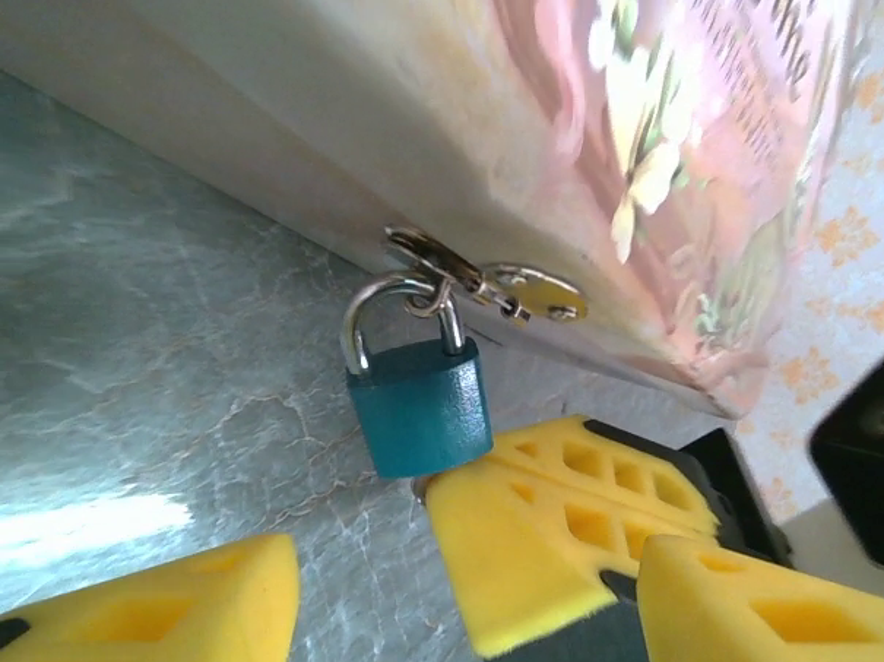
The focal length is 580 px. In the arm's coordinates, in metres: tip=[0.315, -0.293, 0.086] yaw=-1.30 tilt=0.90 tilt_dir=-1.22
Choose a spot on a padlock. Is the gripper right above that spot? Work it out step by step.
Padlock: at (421, 414)
Spot straight below the gripper: (229, 425)
Offset right in the picture ≈ 0.010 m
Offset up in the picture ≈ 0.016 m
Picture right, in the arm's axes = (cos(yaw), sin(yaw)) = (cos(-1.30), sin(-1.30)) = (0.267, -0.964)
Picture up, in the arm's axes = (-sin(yaw), cos(yaw)) = (0.964, 0.267)
Move = offset right * picture right + offset up * picture up = 0.010 * (0.267, -0.964) + 0.016 * (0.964, 0.267) = (0.018, -0.005) m
New position = tip + move = (0.315, -0.293) + (0.018, -0.005) = (0.333, -0.298) m
Length of the move = sqrt(0.018^2 + (-0.005)^2) = 0.019 m
Lined up (within 0.02 m)? 0.019 < 0.02, so yes
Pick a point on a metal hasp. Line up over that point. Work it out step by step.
Metal hasp: at (490, 287)
Spot straight below the gripper: (229, 425)
Offset right in the picture ≈ 0.016 m
Offset up in the picture ≈ 0.041 m
Picture right, in the arm's axes = (cos(yaw), sin(yaw)) = (cos(-1.30), sin(-1.30)) = (0.267, -0.964)
Picture up, in the arm's axes = (-sin(yaw), cos(yaw)) = (0.964, 0.267)
Move = offset right * picture right + offset up * picture up = 0.016 * (0.267, -0.964) + 0.041 * (0.964, 0.267) = (0.044, -0.004) m
New position = tip + move = (0.315, -0.293) + (0.044, -0.004) = (0.359, -0.297) m
Length of the move = sqrt(0.044^2 + (-0.004)^2) = 0.044 m
Already lined up (within 0.02 m)? 0.044 >= 0.02, so no
